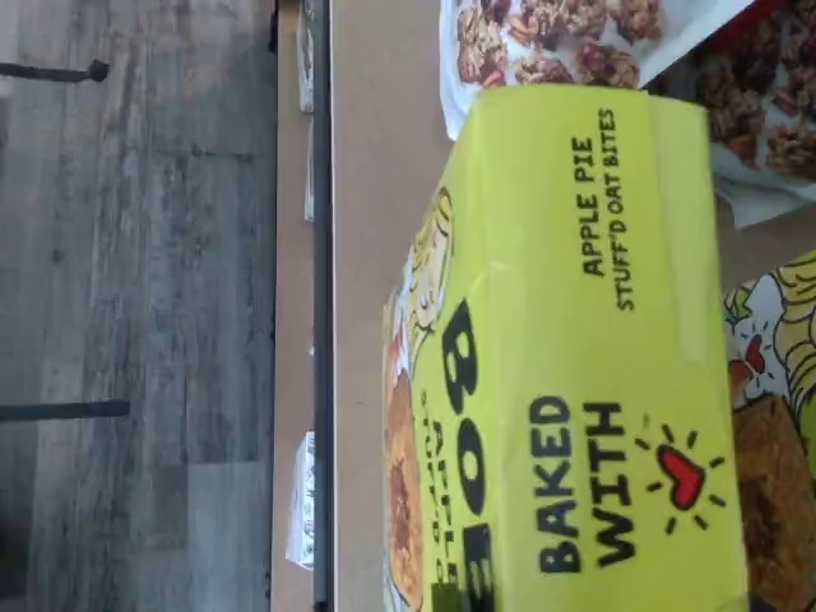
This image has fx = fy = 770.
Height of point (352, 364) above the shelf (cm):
0.0
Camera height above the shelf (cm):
28.0
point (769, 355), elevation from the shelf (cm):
6.5
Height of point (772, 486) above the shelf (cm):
6.4
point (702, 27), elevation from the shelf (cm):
11.8
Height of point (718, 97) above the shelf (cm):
3.3
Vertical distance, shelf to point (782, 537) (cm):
6.6
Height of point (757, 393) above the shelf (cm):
5.6
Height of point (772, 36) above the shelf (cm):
6.5
